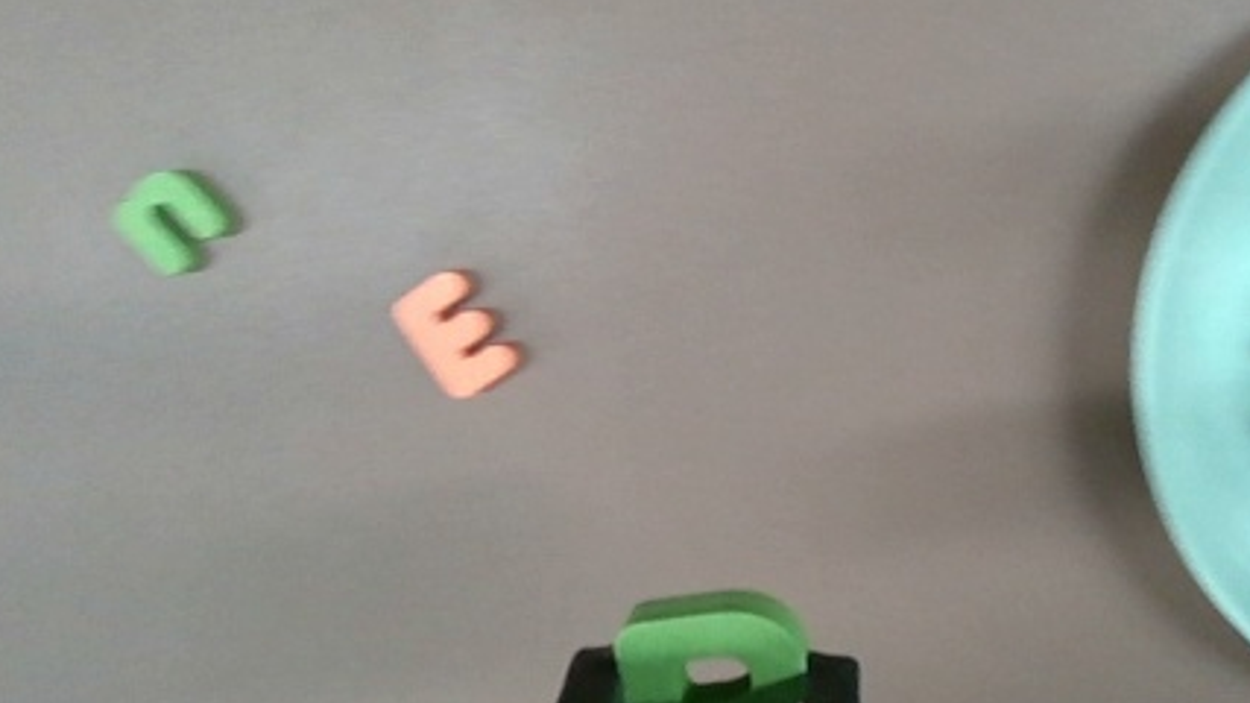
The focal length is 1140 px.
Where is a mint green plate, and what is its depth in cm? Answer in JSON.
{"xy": [1216, 487], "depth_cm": 29.1}
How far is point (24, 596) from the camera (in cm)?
33.0
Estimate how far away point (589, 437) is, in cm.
31.3
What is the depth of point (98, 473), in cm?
32.3
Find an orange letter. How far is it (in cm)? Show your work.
Position in the image: (452, 338)
Endpoints: (419, 282), (494, 387)
Apparent size = sqrt((494 - 419)**2 + (387 - 282)**2) = 129 px
Real size ~ 3.4 cm
Distance from the camera = focal length * real size / apparent size = 1140 * 3.4 / 129 = 30.0 cm
